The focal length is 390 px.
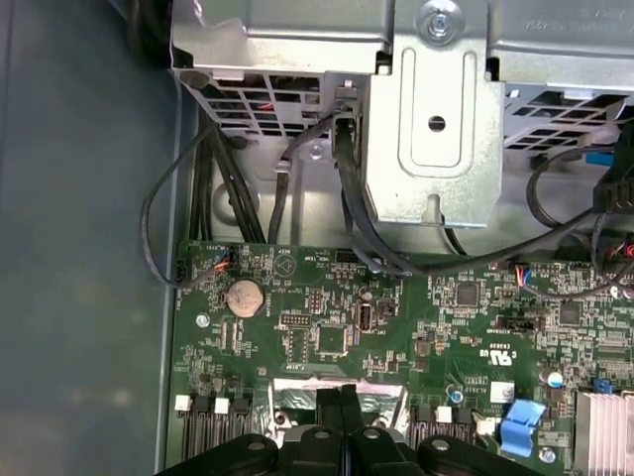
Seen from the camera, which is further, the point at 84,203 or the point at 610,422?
the point at 610,422

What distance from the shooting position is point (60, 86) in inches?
4.85

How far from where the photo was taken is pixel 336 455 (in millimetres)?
93

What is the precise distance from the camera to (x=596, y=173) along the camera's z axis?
0.233m

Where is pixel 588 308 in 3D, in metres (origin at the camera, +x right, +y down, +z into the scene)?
(0.153, 0.037, 0.217)

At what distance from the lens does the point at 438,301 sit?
8.59 inches

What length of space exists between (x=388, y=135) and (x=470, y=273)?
0.114 metres

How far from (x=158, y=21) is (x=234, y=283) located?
4.98 inches

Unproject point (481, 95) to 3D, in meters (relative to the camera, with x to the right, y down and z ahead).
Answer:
(0.059, -0.052, 0.139)

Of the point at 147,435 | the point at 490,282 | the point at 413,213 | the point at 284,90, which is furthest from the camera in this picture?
the point at 490,282

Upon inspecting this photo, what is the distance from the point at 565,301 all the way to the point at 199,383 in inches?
8.22

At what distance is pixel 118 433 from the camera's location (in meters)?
0.169

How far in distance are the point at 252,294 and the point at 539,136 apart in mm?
171

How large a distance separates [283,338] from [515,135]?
0.163 m

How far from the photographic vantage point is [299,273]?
0.720ft

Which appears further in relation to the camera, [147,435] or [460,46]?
[147,435]

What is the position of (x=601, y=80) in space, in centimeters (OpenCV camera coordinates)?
(10.4, -5.9, 14.2)

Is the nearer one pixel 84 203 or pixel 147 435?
pixel 84 203

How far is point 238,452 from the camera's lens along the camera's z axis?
0.096 m

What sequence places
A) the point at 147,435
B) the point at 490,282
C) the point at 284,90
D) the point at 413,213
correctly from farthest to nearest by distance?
1. the point at 490,282
2. the point at 147,435
3. the point at 284,90
4. the point at 413,213

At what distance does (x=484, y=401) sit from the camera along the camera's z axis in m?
0.216

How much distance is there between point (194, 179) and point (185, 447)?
152 mm

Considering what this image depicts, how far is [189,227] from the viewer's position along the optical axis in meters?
0.232
